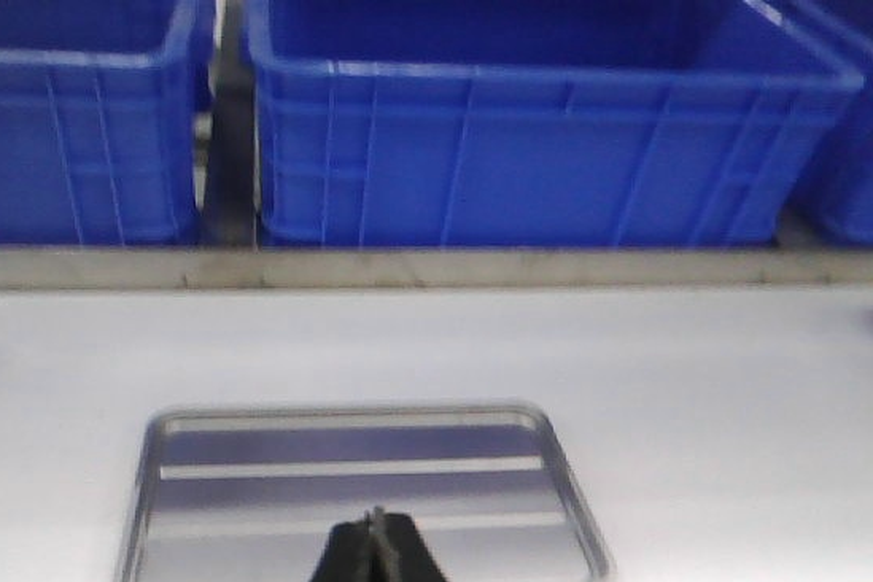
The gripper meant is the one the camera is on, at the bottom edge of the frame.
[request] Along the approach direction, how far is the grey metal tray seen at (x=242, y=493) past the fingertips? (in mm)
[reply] Roughly 268 millimeters.
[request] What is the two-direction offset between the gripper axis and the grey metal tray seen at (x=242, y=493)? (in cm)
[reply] You'd move 6.7 centimeters to the left and 14.0 centimeters down.
